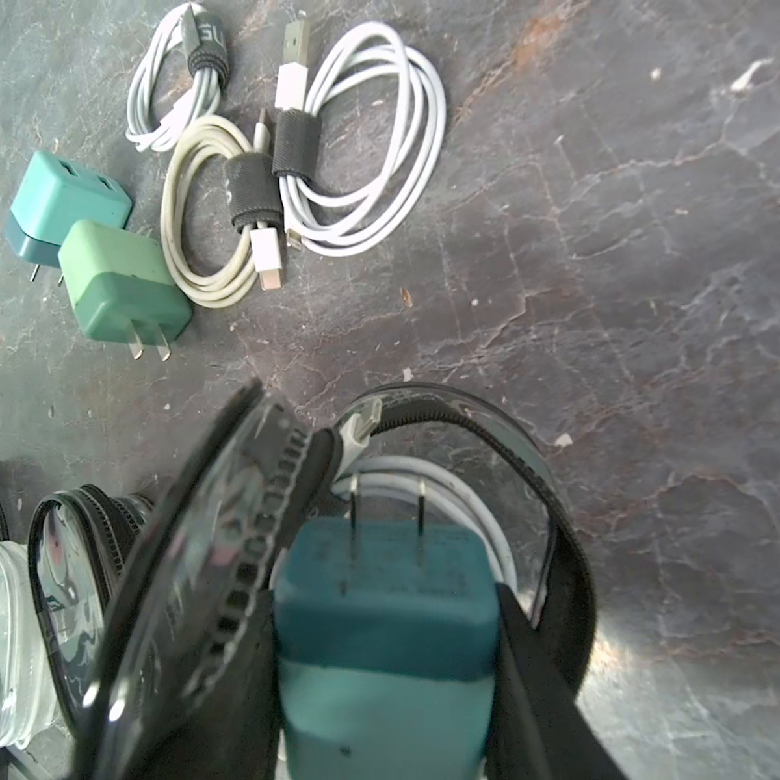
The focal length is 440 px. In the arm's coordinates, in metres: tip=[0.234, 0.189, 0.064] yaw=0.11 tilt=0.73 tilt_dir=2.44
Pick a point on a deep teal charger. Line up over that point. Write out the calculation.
Deep teal charger: at (386, 608)
Where the gripper would land: (374, 626)
Offset right in the picture ~ 0.011 m
Offset up in the picture ~ 0.013 m
Picture right, in the arm's axes = (cos(yaw), sin(yaw)) = (cos(0.11), sin(0.11)) = (0.994, 0.110)
Picture up, in the arm's axes = (-sin(yaw), cos(yaw)) = (-0.110, 0.994)
Move = offset right * picture right + offset up * picture up = 0.011 * (0.994, 0.110) + 0.013 * (-0.110, 0.994) = (0.010, 0.014) m
Target = tip + move = (0.234, 0.189) + (0.010, 0.014) = (0.244, 0.203) m
Distance to move = sqrt(0.010**2 + 0.014**2) = 0.017 m
Lined up to begin with (within 0.02 m)? 0.017 < 0.02, so yes
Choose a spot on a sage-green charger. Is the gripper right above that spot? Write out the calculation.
Sage-green charger: at (119, 290)
Where the gripper would land: (374, 626)
Offset right in the picture ~ -0.132 m
Offset up in the picture ~ 0.086 m
Picture right, in the arm's axes = (cos(yaw), sin(yaw)) = (cos(0.11), sin(0.11)) = (0.994, 0.110)
Picture up, in the arm's axes = (-sin(yaw), cos(yaw)) = (-0.110, 0.994)
Move = offset right * picture right + offset up * picture up = -0.132 * (0.994, 0.110) + 0.086 * (-0.110, 0.994) = (-0.141, 0.071) m
Target = tip + move = (0.234, 0.189) + (-0.141, 0.071) = (0.093, 0.260) m
Distance to move = sqrt((-0.141)**2 + 0.071**2) = 0.158 m
Lined up (within 0.02 m)? 0.158 >= 0.02, so no
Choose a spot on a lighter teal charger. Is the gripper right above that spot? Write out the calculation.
Lighter teal charger: at (66, 195)
Where the gripper would land: (374, 626)
Offset right in the picture ~ -0.180 m
Offset up in the picture ~ 0.134 m
Picture right, in the arm's axes = (cos(yaw), sin(yaw)) = (cos(0.11), sin(0.11)) = (0.994, 0.110)
Picture up, in the arm's axes = (-sin(yaw), cos(yaw)) = (-0.110, 0.994)
Move = offset right * picture right + offset up * picture up = -0.180 * (0.994, 0.110) + 0.134 * (-0.110, 0.994) = (-0.194, 0.113) m
Target = tip + move = (0.234, 0.189) + (-0.194, 0.113) = (0.040, 0.302) m
Distance to move = sqrt((-0.194)**2 + 0.113**2) = 0.225 m
Lined up (within 0.02 m)? 0.225 >= 0.02, so no
